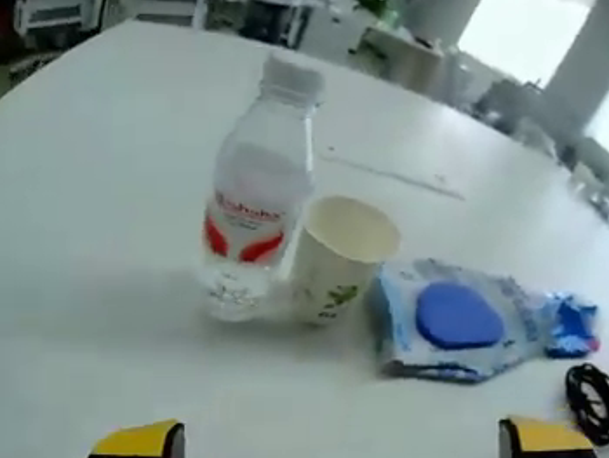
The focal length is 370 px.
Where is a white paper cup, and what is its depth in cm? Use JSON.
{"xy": [348, 235], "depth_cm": 27.8}
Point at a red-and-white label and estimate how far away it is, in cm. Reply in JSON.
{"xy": [244, 232], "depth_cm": 19.7}
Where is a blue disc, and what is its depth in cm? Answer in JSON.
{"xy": [456, 319], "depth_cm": 33.0}
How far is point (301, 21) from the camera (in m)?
2.454
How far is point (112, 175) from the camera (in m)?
0.313
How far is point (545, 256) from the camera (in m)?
0.551
